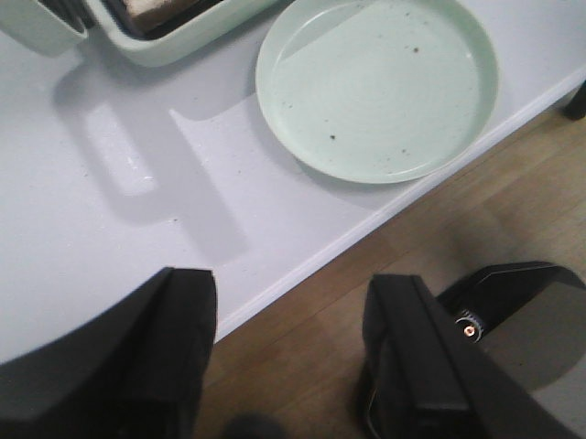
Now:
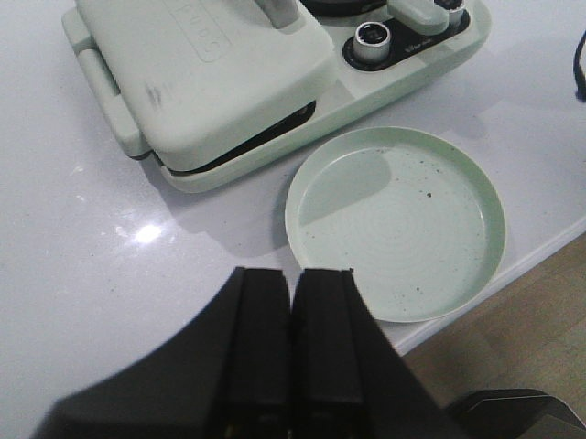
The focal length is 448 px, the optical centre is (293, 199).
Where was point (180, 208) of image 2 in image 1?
[147, 89]
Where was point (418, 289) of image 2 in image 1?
[404, 150]
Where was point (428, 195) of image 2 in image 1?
[415, 50]
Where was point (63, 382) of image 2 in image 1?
[49, 268]
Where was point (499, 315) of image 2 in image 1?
[510, 193]
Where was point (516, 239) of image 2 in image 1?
[513, 89]
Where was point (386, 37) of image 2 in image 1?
out of view
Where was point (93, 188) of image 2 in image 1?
[54, 74]
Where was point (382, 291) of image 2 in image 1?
[364, 156]
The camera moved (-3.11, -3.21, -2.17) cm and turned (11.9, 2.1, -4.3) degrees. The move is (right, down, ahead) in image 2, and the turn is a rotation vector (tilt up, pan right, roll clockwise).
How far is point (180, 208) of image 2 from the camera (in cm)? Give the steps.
In image 1: (147, 89)
Lens distortion: small
With the camera's turn undone = (147, 89) rotated by (-11.9, -2.1, 4.3) degrees = (139, 172)
Shift in x = 139 - 180 = -41 px
Pixels from centre = 139 - 293 = -154 px
Depth = (focal length * move right - pixels from centre * move ahead) / shift = (448 * (-3.11) - (-154) * (-2.17)) / (-41) = (-1393.28 - 334.18) / (-41) = -1727.46 / (-41) = 42.1 cm
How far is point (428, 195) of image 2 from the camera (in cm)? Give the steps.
In image 1: (415, 50)
Lens distortion: small
With the camera's turn undone = (415, 50) rotated by (-11.9, -2.1, 4.3) degrees = (400, 157)
Shift in y = 157 - 195 = -38 px
Pixels from centre = 157 - 199 = -42 px
Depth = (focal length * move down - pixels from centre * move ahead) / shift = (448 * (-3.21) - (-42) * (-2.17)) / (-38) = (-1438.08 - 91.14) / (-38) = -1529.22 / (-38) = 40.2 cm
